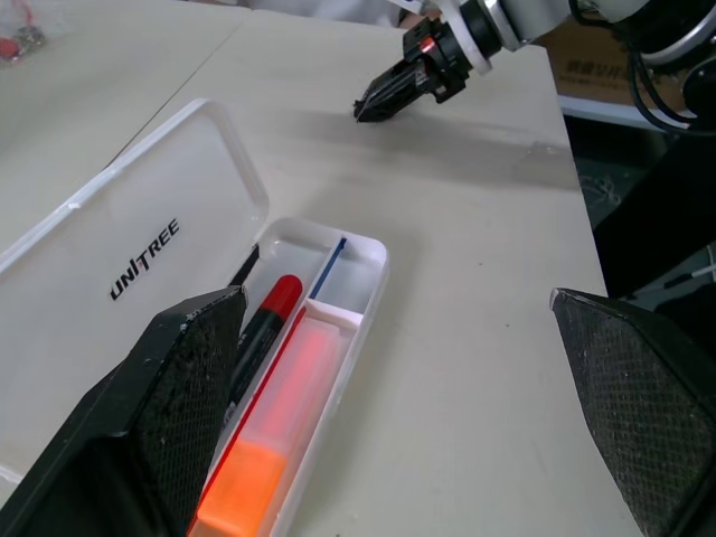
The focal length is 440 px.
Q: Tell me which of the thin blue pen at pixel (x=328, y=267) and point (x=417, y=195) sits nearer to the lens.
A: thin blue pen at pixel (x=328, y=267)
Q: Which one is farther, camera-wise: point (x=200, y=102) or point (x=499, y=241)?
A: point (x=499, y=241)
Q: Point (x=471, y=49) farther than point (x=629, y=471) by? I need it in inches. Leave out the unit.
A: 10.3
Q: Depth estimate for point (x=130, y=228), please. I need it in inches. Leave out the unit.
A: 8.2
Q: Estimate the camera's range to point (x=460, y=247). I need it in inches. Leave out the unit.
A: 12.5
